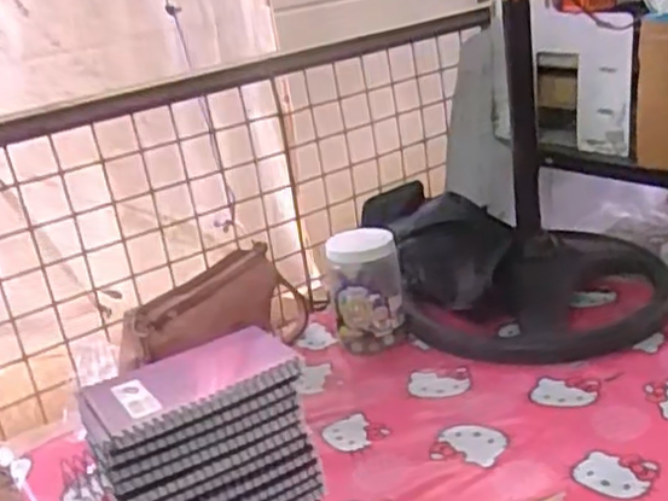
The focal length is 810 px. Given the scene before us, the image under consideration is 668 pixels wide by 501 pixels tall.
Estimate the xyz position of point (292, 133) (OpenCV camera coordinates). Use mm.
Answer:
(-60, -176, 1225)

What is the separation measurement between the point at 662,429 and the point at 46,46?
169.9cm

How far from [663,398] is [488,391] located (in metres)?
0.205

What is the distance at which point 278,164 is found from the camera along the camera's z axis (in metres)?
1.229

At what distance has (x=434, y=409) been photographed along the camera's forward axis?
969mm

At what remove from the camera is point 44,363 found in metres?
1.058

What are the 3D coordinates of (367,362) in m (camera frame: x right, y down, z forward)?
(0.047, 0.155, 1.100)

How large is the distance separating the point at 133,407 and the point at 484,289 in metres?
0.694

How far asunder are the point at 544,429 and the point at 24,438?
657mm

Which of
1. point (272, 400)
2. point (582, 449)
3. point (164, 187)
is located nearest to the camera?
point (272, 400)

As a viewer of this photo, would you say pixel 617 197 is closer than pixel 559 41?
No

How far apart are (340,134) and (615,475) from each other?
0.683 m

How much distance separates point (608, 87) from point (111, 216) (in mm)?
750

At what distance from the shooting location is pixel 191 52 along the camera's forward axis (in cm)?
229.7

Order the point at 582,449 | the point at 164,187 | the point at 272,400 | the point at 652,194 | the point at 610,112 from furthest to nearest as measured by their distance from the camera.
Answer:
the point at 652,194
the point at 610,112
the point at 164,187
the point at 582,449
the point at 272,400

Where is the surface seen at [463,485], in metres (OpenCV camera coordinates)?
(0.137, 0.248, 0.833)

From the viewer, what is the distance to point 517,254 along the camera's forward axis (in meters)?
1.142

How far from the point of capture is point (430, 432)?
0.924 m

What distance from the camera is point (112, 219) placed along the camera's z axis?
1.087 metres

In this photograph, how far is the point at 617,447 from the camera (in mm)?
849

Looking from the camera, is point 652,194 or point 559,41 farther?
point 652,194

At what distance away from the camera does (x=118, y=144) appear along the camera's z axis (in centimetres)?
106.4

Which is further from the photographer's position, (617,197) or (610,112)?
(617,197)
